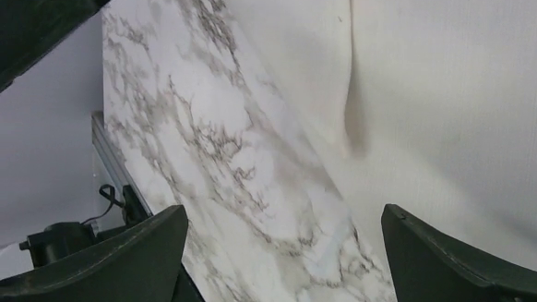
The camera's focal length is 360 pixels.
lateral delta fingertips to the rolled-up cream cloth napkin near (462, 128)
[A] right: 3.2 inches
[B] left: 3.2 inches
[A] right: 3.2 inches

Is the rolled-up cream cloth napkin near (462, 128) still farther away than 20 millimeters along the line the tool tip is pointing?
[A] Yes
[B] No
[A] Yes

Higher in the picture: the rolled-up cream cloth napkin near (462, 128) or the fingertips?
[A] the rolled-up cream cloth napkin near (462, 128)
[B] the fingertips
[A] the rolled-up cream cloth napkin near (462, 128)

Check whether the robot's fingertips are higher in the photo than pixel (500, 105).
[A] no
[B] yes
[A] no

